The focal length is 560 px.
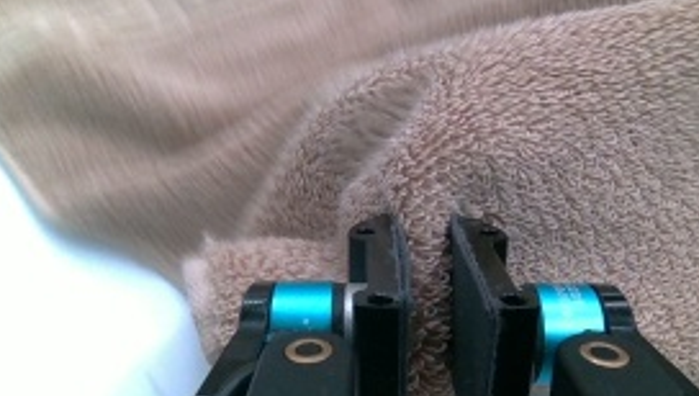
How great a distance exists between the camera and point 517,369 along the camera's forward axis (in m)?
0.08

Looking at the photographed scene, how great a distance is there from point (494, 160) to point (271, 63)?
0.483ft

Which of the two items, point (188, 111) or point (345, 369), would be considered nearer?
point (345, 369)

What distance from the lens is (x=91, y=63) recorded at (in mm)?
230

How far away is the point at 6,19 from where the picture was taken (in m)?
0.27

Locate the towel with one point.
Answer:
[656,186]

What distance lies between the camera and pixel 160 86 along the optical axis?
8.93 inches

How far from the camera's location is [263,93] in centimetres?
23.1

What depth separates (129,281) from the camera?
0.18m

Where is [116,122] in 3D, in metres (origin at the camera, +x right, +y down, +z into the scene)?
(-0.089, -0.029, 0.219)

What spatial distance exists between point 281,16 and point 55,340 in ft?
0.55

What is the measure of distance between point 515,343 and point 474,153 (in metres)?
0.05

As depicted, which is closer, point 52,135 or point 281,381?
point 281,381

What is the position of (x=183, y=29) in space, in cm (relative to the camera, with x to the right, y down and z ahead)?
(-7.3, -7.4, 25.6)

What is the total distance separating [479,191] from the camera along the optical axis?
12.1cm

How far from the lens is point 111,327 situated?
6.84 inches

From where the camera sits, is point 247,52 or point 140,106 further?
point 247,52

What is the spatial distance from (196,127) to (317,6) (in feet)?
0.29
